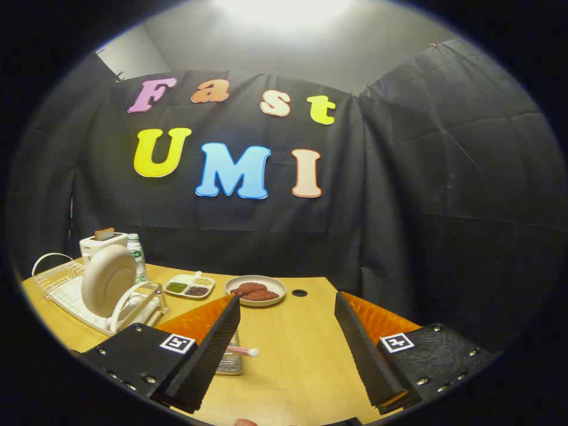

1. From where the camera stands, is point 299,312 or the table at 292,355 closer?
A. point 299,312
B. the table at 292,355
B. the table at 292,355
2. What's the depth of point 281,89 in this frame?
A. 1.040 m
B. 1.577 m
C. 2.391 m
A. 1.040 m
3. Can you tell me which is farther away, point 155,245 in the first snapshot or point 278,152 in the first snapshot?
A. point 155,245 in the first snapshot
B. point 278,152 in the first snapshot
B. point 278,152 in the first snapshot
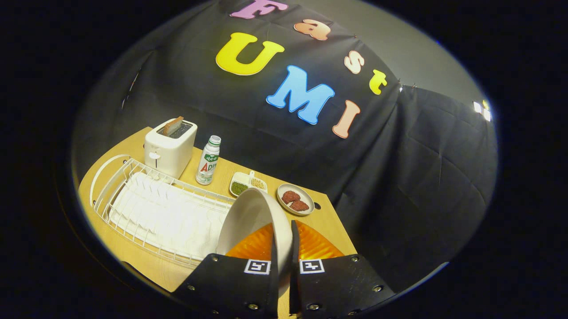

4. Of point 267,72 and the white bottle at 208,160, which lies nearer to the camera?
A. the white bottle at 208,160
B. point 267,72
A. the white bottle at 208,160
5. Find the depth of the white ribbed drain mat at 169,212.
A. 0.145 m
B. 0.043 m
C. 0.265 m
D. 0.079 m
C. 0.265 m
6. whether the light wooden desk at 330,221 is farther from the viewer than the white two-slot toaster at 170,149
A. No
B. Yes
B. Yes
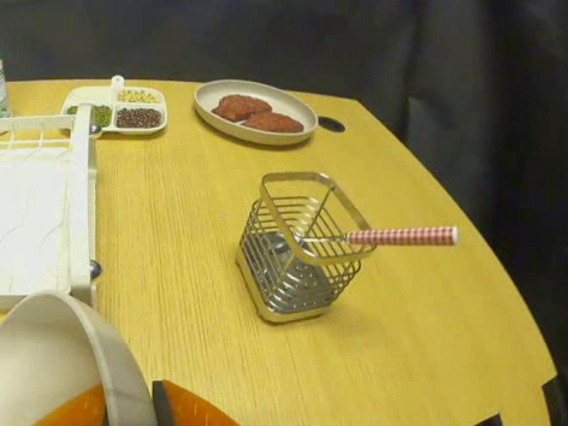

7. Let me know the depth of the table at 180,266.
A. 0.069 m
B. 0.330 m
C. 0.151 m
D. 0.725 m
B. 0.330 m
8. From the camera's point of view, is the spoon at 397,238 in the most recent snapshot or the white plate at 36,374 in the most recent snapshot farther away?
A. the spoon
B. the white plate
A. the spoon
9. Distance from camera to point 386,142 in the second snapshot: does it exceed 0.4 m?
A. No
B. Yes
B. Yes
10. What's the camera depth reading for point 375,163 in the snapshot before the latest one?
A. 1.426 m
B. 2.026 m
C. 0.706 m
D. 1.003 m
D. 1.003 m
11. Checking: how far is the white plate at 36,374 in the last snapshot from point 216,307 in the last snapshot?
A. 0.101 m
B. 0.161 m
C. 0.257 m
B. 0.161 m
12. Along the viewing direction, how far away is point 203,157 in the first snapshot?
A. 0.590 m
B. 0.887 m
B. 0.887 m
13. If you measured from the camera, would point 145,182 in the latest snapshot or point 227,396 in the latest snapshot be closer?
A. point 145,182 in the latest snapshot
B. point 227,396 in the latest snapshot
B. point 227,396 in the latest snapshot
